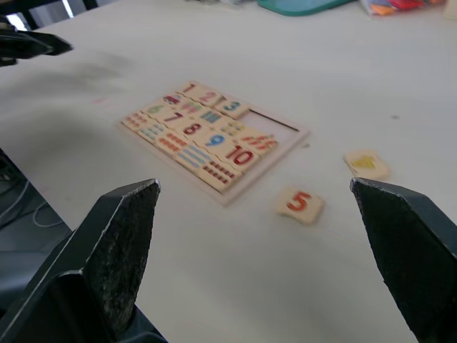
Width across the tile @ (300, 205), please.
around 3.5 cm
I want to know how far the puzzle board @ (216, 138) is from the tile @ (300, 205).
around 11.9 cm
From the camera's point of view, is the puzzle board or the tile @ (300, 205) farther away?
the puzzle board
